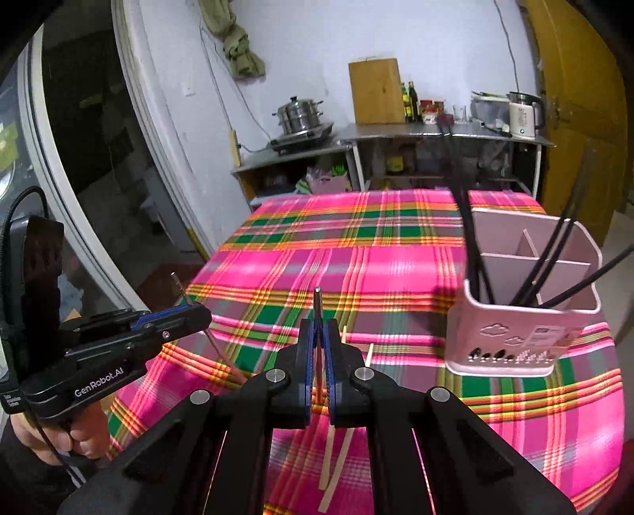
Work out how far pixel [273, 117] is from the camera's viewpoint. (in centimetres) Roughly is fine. 150 centimetres
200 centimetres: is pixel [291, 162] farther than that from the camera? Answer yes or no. No
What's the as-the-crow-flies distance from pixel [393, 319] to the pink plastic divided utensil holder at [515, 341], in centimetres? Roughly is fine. 16 centimetres
